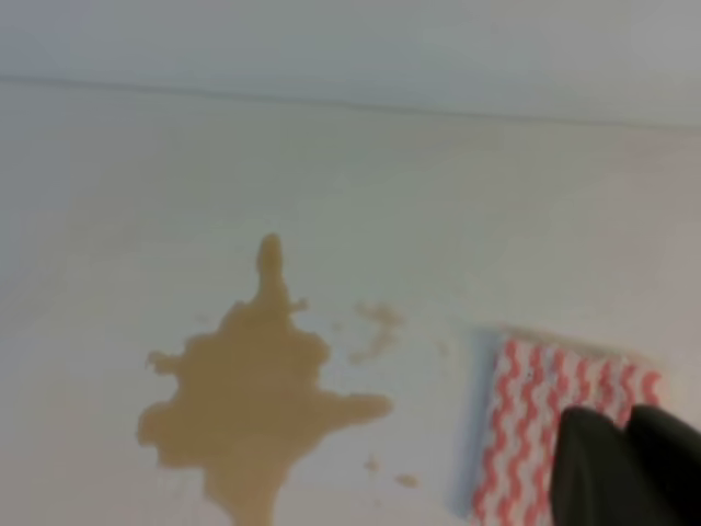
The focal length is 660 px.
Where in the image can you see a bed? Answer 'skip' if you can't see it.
skip
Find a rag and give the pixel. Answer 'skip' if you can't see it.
[541, 422]
